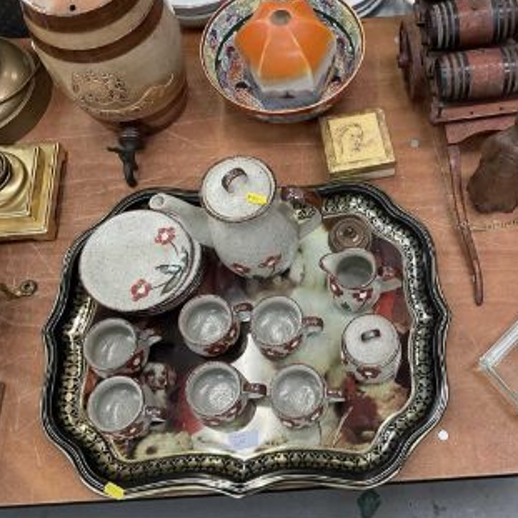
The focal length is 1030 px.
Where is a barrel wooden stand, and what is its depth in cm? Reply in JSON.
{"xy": [463, 34], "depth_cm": 132.5}
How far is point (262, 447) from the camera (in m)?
1.253
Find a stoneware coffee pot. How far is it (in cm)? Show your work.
Location: (245, 217)
Opposite edges: (154, 195), (305, 235)
Size in the image = sqrt((305 - 154)^2 + (235 - 195)^2) = 156 px
Actual size ≈ 18.5 cm
Distance from the camera = focal length * actual size / size in the image = 1030 * 18.5 / 156 = 122.1 cm
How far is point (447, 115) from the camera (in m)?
1.358
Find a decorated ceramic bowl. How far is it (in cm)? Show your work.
Location: (237, 70)
Opposite edges: (202, 62), (363, 37)
Size in the image = sqrt((363 - 202)^2 + (62 - 37)^2) = 163 px
Actual size ≈ 22.8 cm
Distance from the camera = focal length * actual size / size in the image = 1030 * 22.8 / 163 = 144.1 cm
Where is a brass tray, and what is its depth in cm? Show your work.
Location: (255, 442)
Opposite edges: (45, 428), (445, 332)
Size in the image = sqrt((445 - 45)^2 + (428 - 332)^2) = 411 px
Actual size ≈ 50.1 cm
Distance from the camera = focal length * actual size / size in the image = 1030 * 50.1 / 411 = 125.6 cm
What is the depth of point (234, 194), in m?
1.179
